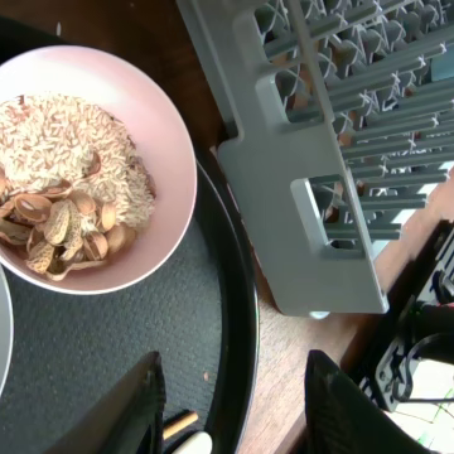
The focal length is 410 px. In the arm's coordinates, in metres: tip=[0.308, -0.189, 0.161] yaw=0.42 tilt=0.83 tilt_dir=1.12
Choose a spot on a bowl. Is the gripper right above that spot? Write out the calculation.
Bowl: at (64, 69)
Spot straight below the gripper: (36, 295)
Error right in the picture: about 0.001 m
Error up in the picture: about 0.118 m
Picture right, in the arm's axes = (cos(yaw), sin(yaw)) = (cos(0.42), sin(0.42)) = (0.913, 0.408)
Picture up, in the arm's axes = (-sin(yaw), cos(yaw)) = (-0.408, 0.913)
Move = error right * picture right + error up * picture up = 0.001 * (0.913, 0.408) + 0.118 * (-0.408, 0.913) = (-0.047, 0.108) m
Target = tip + move = (0.308, -0.189) + (-0.047, 0.108) = (0.261, -0.081) m
Distance to move = sqrt((-0.047)^2 + 0.108^2) = 0.118 m
Lined up (within 0.02 m)? 0.118 >= 0.02, so no
